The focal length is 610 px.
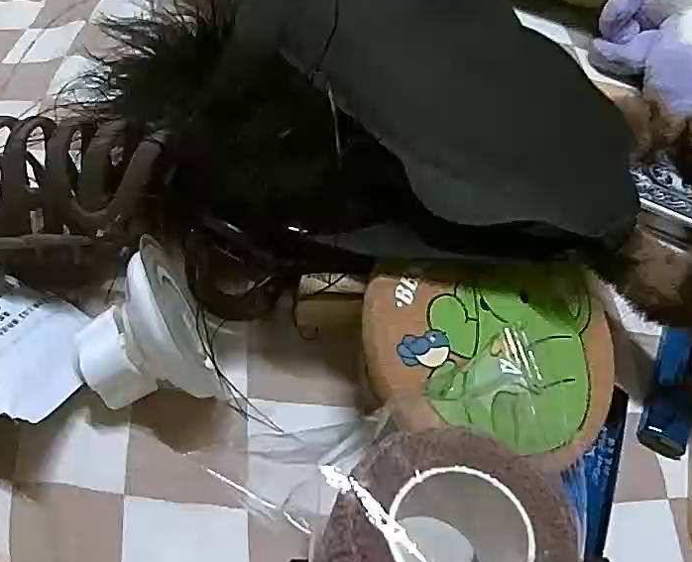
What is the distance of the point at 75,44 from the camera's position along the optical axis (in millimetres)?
303

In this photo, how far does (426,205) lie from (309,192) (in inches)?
1.39

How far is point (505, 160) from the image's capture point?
0.192 m

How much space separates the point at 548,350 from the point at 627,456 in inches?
2.31

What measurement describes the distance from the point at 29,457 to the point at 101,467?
2.6cm

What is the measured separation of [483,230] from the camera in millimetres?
188

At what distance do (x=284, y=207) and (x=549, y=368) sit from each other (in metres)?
0.103

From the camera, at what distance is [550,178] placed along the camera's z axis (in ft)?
0.629

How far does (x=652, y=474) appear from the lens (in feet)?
0.679

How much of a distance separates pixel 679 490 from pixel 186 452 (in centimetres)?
18.6

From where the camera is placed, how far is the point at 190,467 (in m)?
0.181

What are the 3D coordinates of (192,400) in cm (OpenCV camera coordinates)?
(-5.1, 3.8, 19.6)

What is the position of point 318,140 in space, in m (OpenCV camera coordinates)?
(-0.009, -0.043, 0.183)

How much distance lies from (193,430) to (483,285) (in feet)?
0.348

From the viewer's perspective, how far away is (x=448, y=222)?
186mm

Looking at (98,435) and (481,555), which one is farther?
(98,435)

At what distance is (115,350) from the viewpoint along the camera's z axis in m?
0.174

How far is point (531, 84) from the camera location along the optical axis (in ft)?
0.684

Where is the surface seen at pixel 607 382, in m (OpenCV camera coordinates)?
(0.094, 0.034, 0.204)

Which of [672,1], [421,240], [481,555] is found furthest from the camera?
[672,1]

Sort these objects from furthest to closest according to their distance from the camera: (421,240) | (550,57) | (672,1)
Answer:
(672,1) → (550,57) → (421,240)

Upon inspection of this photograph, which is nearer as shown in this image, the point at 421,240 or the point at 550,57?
the point at 421,240

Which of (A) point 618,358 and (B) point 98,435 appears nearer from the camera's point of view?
(B) point 98,435
